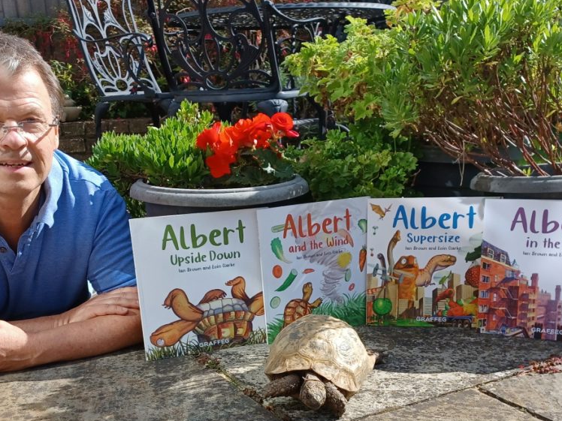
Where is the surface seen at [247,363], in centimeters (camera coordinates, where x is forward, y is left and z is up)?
(206, 12, -52)

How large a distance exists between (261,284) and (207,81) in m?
1.46

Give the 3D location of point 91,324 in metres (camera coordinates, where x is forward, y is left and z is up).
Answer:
(2.06, 0.66, -0.40)

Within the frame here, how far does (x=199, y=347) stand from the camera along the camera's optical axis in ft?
7.02

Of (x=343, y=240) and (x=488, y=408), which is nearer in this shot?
(x=488, y=408)

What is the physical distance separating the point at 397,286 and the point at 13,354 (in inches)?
54.5

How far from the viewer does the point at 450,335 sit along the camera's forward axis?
2274 mm

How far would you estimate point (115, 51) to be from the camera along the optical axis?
4738 mm

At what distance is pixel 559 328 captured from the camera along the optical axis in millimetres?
2193

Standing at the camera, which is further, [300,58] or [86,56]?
[86,56]

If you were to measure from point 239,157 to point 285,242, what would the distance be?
378 mm

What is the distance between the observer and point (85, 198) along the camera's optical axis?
2223 millimetres

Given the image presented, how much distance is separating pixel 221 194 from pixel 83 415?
0.84m

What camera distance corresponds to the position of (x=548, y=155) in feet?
7.62

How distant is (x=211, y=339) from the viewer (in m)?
2.15

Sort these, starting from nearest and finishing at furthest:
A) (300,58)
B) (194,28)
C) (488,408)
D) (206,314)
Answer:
(488,408) < (206,314) < (300,58) < (194,28)

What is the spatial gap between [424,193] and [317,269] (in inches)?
33.3

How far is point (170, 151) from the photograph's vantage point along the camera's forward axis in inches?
90.0

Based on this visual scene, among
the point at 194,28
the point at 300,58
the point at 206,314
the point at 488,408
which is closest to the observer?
the point at 488,408

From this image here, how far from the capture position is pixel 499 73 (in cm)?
228

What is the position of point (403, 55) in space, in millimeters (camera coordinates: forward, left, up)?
(2355, -475, 603)

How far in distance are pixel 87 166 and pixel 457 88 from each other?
149cm

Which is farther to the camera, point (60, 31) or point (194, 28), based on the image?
point (60, 31)
